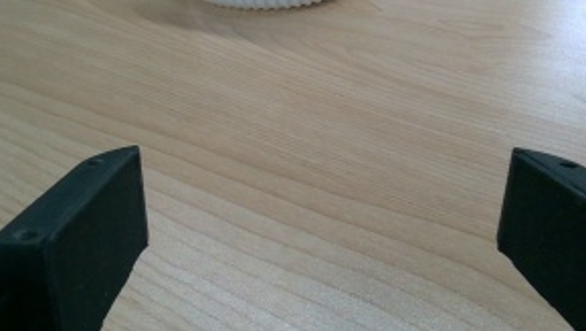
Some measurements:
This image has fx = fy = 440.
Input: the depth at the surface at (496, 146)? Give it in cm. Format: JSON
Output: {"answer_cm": 19.2}
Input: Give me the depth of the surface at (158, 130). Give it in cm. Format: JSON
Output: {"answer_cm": 22.3}
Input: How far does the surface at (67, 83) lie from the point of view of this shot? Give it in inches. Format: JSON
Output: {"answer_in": 10.4}
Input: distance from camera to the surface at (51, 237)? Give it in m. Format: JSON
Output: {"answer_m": 0.062}
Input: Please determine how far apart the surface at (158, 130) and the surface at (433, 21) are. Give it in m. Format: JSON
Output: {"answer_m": 0.176}
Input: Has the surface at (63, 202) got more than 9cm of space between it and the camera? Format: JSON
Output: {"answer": false}
